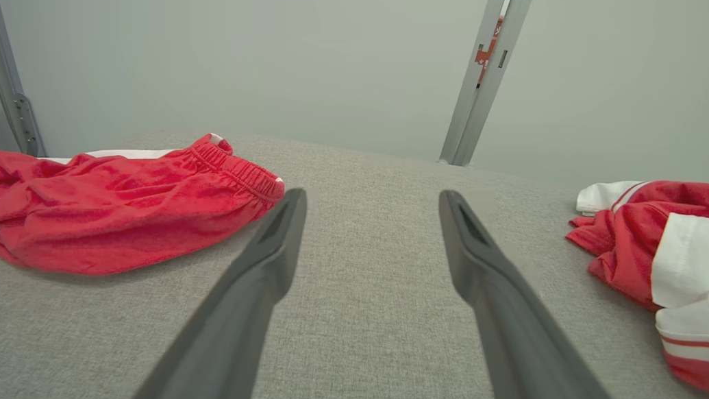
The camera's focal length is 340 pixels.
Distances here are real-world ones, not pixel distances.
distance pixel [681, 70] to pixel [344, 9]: 71.1 centimeters
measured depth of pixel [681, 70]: 64.5 centimeters
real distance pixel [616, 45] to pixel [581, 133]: 19.0 centimeters
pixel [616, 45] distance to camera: 62.8 centimeters
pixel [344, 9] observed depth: 62.0 centimeters
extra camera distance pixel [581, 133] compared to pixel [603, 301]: 46.1 centimeters
